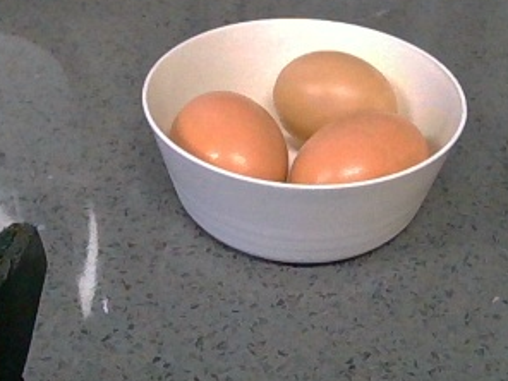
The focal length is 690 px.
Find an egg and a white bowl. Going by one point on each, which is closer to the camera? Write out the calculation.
Egg: at (223, 127), depth ≈ 24.1 cm
White bowl: at (280, 222), depth ≈ 21.7 cm
Compare the depths: 21.7 < 24.1
Answer: white bowl
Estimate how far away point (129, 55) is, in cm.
37.2
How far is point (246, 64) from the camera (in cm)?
29.5
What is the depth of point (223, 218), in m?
0.227
